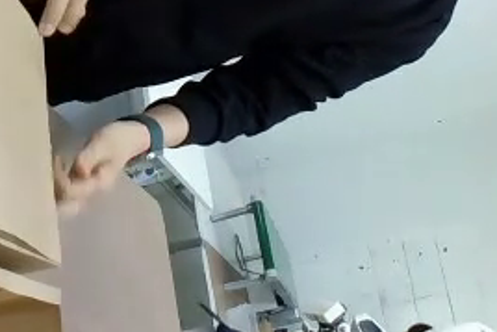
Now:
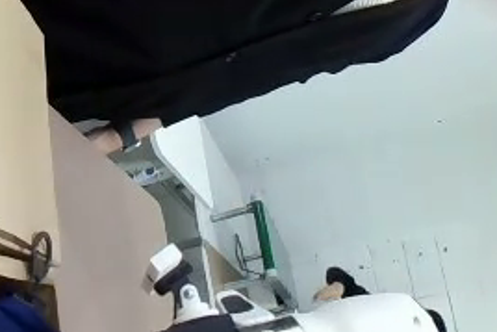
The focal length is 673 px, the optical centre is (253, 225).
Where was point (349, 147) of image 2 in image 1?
[349, 147]
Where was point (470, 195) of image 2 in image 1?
[470, 196]
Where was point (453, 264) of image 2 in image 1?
[453, 264]
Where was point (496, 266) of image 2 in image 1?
[496, 266]
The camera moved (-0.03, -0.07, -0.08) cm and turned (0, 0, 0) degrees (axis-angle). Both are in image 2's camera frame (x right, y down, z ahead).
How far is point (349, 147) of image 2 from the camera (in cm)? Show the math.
Match in image 1: (349, 147)
Lens distortion: small
With the camera's turn undone = (349, 147) rotated by (0, 0, 0) degrees = (349, 147)
Disparity in x = 349 - 349 = 0 px, too small to triangulate
Depth by eye ≈ 400.2 cm
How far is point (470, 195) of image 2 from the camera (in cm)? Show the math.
Match in image 1: (470, 196)
Lens distortion: too large to triangulate
Depth by eye ≈ 380.7 cm
